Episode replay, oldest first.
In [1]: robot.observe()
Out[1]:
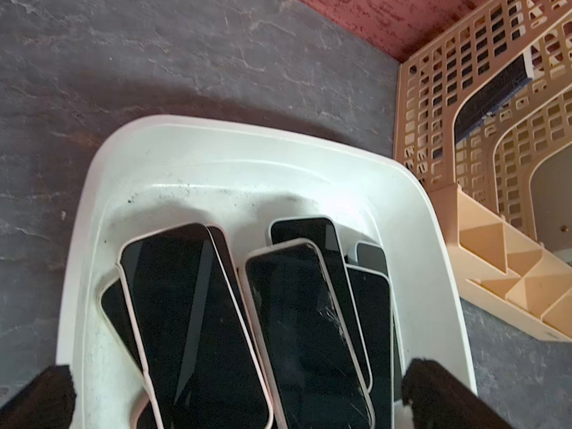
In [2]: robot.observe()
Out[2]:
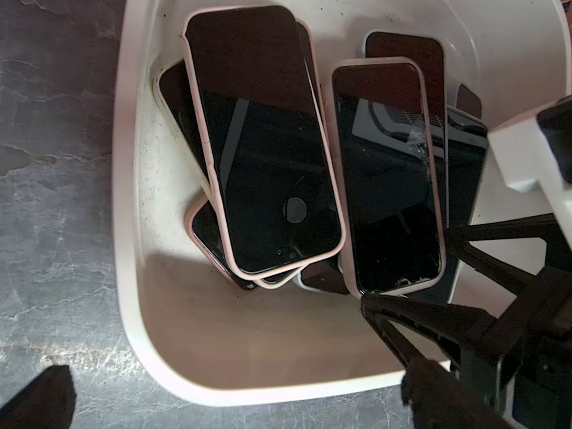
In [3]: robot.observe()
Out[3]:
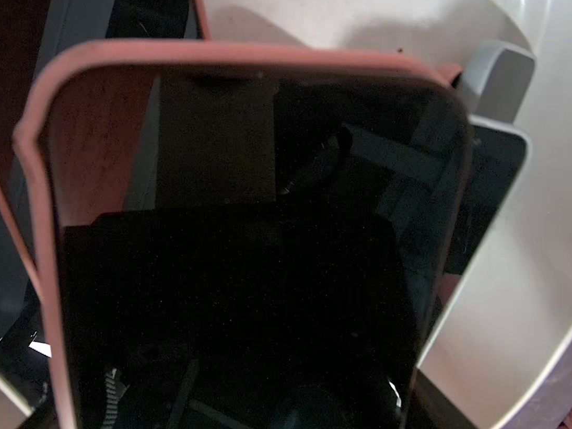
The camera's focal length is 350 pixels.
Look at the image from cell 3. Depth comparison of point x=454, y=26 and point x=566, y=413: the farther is point x=566, y=413.
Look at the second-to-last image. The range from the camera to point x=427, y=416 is 9.9 centimetres.
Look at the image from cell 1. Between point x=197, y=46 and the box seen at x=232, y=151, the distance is 14.8 centimetres.
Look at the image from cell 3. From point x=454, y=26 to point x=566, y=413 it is 68.1 centimetres.
